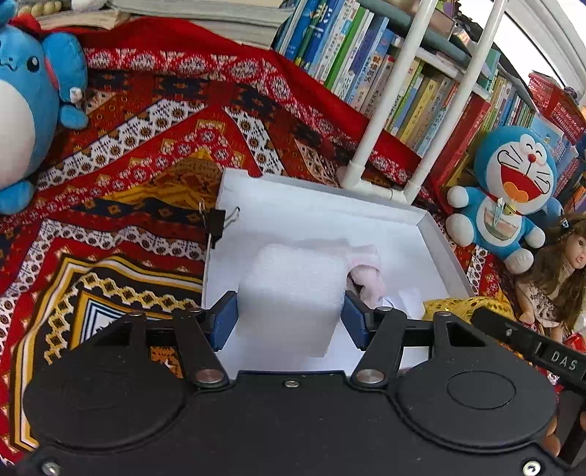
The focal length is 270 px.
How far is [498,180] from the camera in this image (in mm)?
351

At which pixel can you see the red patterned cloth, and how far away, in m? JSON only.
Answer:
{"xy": [146, 154], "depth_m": 0.283}

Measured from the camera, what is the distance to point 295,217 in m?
0.311

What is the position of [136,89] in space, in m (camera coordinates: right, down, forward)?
(-0.172, -0.156, 0.238)

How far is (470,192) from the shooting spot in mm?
402

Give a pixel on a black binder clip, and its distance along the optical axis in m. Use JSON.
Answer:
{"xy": [216, 227], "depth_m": 0.231}

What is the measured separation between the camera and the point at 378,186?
40.6 centimetres

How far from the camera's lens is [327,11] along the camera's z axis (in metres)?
0.235

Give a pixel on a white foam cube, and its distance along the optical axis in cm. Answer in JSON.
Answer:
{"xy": [296, 289], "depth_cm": 12.8}

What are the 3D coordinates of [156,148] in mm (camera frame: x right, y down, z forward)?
(-159, -97, 285)

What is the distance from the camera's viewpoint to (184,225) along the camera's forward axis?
262 millimetres

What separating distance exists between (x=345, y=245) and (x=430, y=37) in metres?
0.321

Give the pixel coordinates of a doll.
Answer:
[560,271]

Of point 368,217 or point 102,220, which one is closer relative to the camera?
point 102,220

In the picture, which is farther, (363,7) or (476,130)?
(476,130)

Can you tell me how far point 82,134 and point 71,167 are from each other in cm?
4.3

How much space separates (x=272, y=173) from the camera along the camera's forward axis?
35.0cm

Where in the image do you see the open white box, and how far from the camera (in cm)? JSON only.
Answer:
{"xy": [314, 216], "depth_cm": 32.4}

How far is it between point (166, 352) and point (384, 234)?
11.45 inches

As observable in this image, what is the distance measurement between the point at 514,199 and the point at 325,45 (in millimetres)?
379

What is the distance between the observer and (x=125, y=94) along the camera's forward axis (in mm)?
240

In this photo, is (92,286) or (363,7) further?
(363,7)

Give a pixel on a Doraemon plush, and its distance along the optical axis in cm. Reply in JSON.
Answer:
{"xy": [509, 190], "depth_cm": 34.2}
